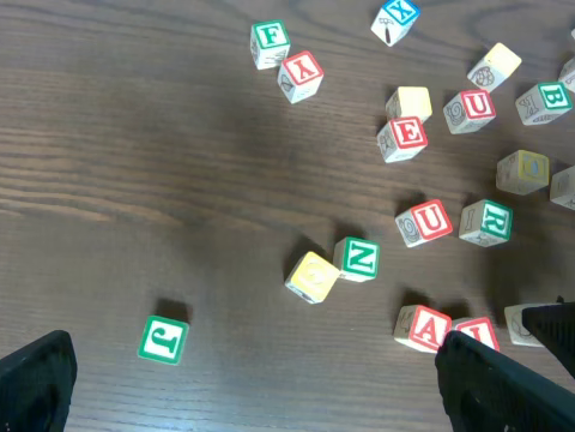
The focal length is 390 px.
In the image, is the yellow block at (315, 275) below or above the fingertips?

above

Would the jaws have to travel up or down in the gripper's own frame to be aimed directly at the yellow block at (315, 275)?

down

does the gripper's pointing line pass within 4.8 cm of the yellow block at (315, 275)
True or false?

false

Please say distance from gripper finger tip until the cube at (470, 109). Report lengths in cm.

36.4 cm

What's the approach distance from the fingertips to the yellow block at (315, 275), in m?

0.185 m

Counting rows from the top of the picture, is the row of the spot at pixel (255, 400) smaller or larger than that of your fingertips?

larger

